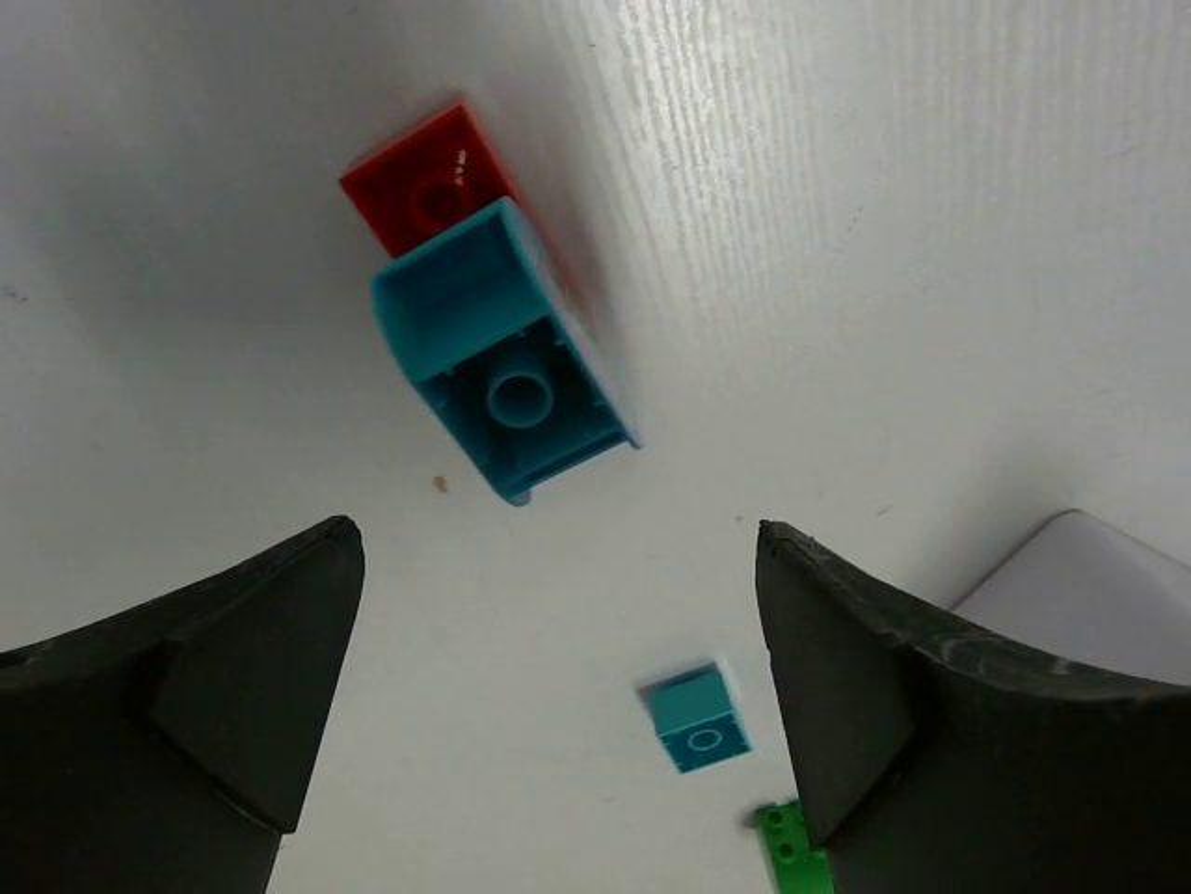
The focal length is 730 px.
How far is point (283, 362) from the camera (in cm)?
20.2
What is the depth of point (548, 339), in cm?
14.5
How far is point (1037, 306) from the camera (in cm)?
21.7
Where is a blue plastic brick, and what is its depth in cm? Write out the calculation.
Location: (481, 330)
Edge pixels: (435, 238), (559, 472)
Size in pixels = sqrt((559 - 435)^2 + (472 - 238)^2) = 265 px
True size: about 5.4 cm
Depth = focal length * true size / size in pixels = 730 * 5.4 / 265 = 14.9 cm
